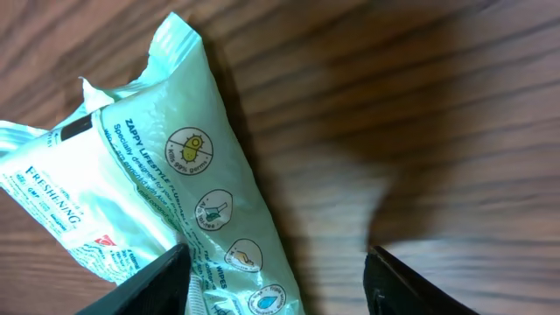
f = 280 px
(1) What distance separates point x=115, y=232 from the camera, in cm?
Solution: Its depth is about 9.5 cm.
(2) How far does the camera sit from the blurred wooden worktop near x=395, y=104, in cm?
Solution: I'd say 8.1 cm.
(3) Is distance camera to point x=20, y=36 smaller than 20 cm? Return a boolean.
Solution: True
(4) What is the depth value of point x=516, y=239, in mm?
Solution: That's 86 mm.
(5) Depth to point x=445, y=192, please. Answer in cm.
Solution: 8.6 cm, roughly.
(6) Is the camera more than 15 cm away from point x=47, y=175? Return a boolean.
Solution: False
